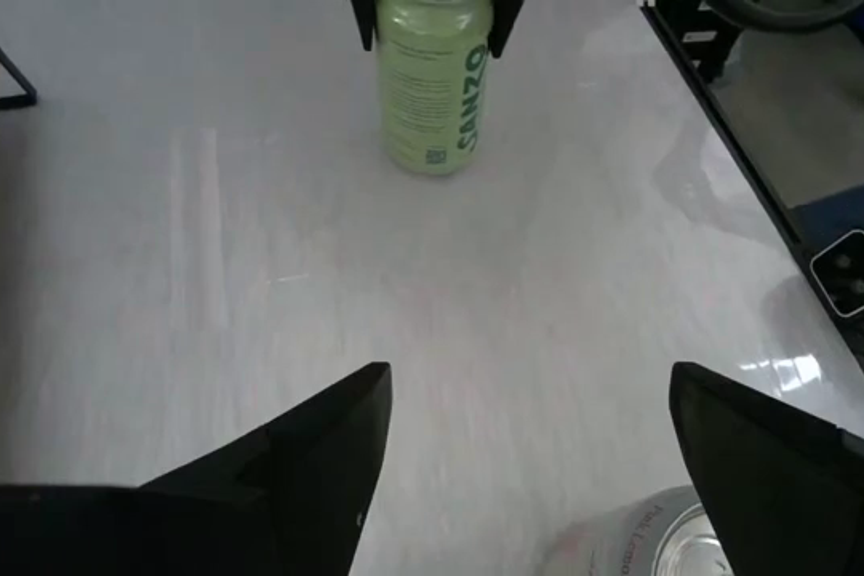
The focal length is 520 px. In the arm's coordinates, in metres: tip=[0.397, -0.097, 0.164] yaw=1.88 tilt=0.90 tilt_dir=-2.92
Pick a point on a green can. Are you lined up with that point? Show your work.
Green can: at (434, 31)
Spot straight below the gripper: (464, 513)
Gap right in the image: about -0.028 m
Gap up in the image: about 0.208 m
Image right, in the arm's axes = (cos(yaw), sin(yaw)) = (cos(1.88), sin(1.88)) = (-0.304, 0.953)
Image up, in the arm's axes = (-sin(yaw), cos(yaw)) = (-0.953, -0.304)
Move = gap right * image right + gap up * image up = -0.028 * (-0.304, 0.953) + 0.208 * (-0.953, -0.304) = (-0.190, -0.090) m
New position = tip + move = (0.397, -0.097) + (-0.190, -0.090) = (0.207, -0.187) m
Length of the move = sqrt((-0.190)^2 + (-0.090)^2) = 0.210 m
Lined up (within 0.02 m)? 0.210 >= 0.02, so no
